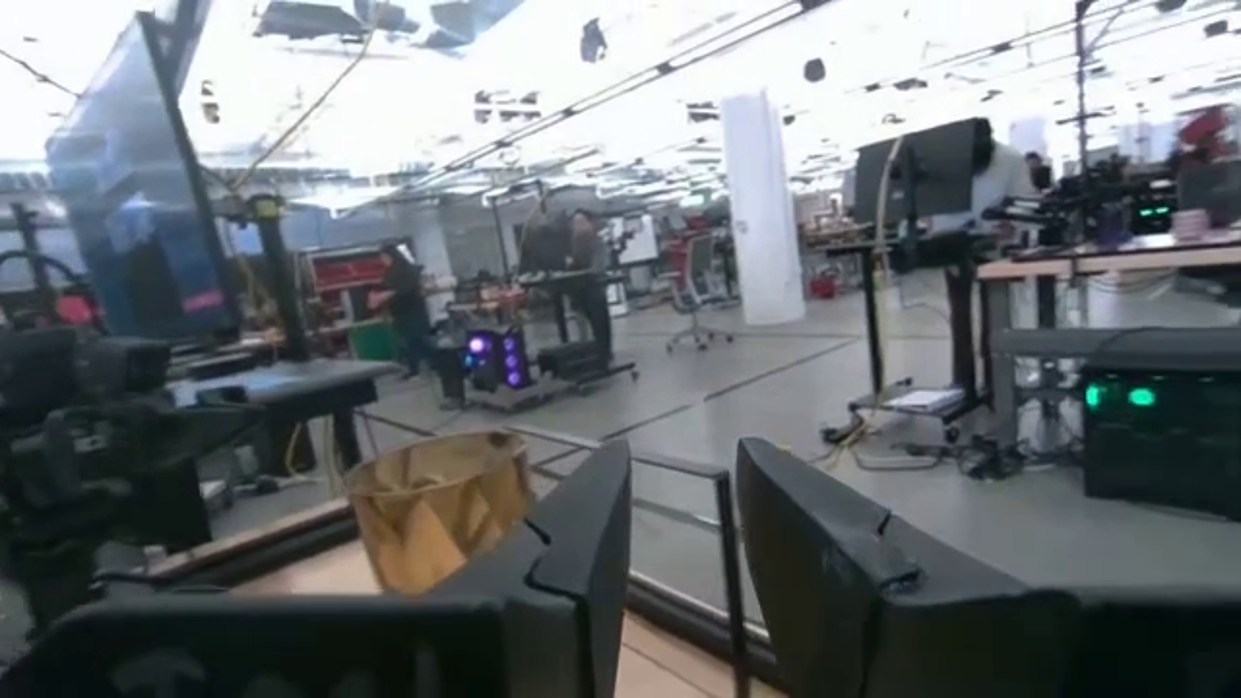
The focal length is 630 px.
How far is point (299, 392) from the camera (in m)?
1.05
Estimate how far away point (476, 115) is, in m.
5.12
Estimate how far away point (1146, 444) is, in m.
2.05
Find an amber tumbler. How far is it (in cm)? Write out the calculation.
Location: (441, 491)
Endpoints: (361, 537), (528, 481)
Size in pixels = √((528 − 361)² + (537 − 481)²) = 176 px
True size ≈ 8.4 cm
Distance = focal length × true size / size in pixels = 630 × 8.4 / 176 = 30.1 cm
